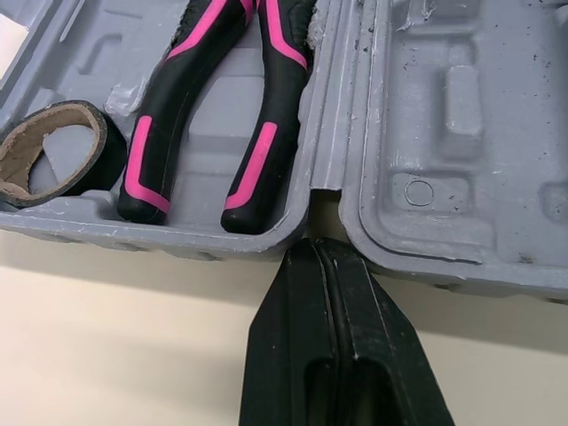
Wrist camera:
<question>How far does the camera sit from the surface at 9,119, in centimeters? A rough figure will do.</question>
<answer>~12 cm</answer>
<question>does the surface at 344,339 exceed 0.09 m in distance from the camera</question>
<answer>nope</answer>
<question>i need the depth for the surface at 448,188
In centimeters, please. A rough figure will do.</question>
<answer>~9 cm</answer>
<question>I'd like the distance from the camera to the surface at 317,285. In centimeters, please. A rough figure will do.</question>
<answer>~7 cm</answer>
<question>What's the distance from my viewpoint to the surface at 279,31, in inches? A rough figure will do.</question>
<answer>~4 in</answer>
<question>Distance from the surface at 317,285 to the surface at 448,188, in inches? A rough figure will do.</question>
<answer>~2 in</answer>
